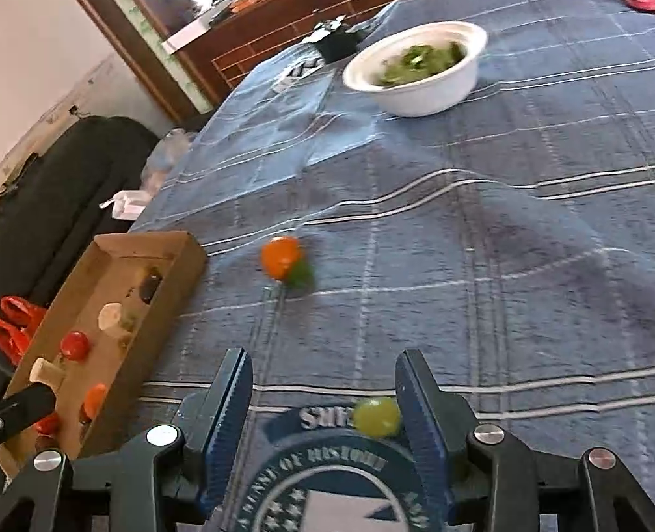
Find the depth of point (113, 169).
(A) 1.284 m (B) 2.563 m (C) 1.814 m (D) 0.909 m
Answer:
A
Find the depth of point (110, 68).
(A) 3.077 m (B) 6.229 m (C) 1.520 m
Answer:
C
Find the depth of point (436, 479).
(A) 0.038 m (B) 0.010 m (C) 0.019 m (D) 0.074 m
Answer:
D
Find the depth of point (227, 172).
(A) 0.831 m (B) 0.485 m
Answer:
B
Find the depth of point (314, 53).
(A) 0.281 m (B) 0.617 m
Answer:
B
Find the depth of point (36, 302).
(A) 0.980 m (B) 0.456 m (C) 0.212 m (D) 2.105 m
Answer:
A
